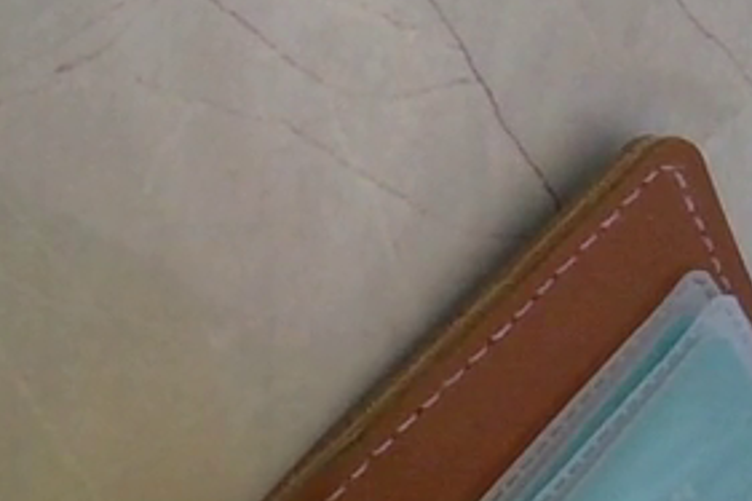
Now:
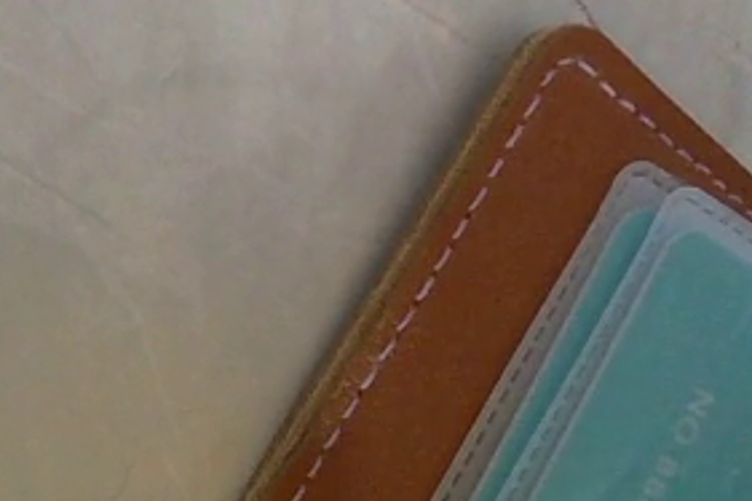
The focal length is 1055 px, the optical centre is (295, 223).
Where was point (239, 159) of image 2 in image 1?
[200, 335]
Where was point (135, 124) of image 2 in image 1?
[100, 309]
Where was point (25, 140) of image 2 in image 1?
out of view
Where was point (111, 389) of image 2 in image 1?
out of view
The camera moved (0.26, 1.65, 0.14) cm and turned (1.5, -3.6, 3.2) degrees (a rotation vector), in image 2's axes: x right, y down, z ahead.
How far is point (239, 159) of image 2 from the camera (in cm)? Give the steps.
Match in image 1: (200, 335)
Lens distortion: small
With the camera's turn undone = (200, 335) rotated by (-1.5, 3.6, -3.2) degrees = (273, 366)
Disparity in y = 366 - 159 = 207 px
Pixels from centre = 366 - 223 = 143 px
Depth = (focal length · move down - pixels from centre · move ahead) / disparity = (1055 · 1.65 - 143 · 0.14) / 207 = (1740.75 - 20.02) / 207 = 1720.73 / 207 = 8.3 cm
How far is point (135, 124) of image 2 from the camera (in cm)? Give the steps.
Match in image 1: (100, 309)
Lens distortion: small
With the camera's turn undone = (100, 309) rotated by (-1.5, 3.6, -3.2) degrees = (173, 345)
Disparity in y = 345 - 124 = 221 px
Pixels from centre = 345 - 223 = 122 px
Depth = (focal length · move down - pixels from centre · move ahead) / disparity = (1055 · 1.65 - 122 · 0.14) / 221 = (1740.75 - 17.08) / 221 = 1723.67 / 221 = 7.8 cm
